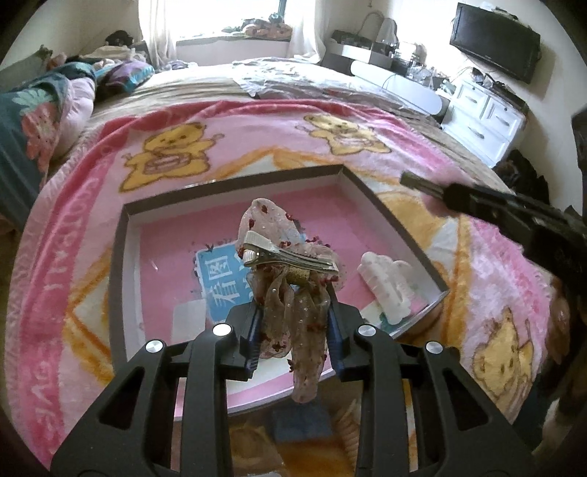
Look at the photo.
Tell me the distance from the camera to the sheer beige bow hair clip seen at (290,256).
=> 10.3 cm
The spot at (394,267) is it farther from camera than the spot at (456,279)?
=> no
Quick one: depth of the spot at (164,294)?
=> 18.7 cm
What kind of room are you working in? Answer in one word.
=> Bedroom
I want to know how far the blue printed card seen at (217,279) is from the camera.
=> 20.6 cm
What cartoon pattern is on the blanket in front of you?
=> Yellow teddy bears
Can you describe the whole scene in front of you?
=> A black gripper holds a sheer, patterned fabric piece with a metal clip over an open, dark-rimmed box with a pink inside. A blue card and a white object are in the box, which rests on a pink blanket with yellow bears. Behind it are a window, a white cabinet and a wall-mounted screen, and another black device reaches in from the right.
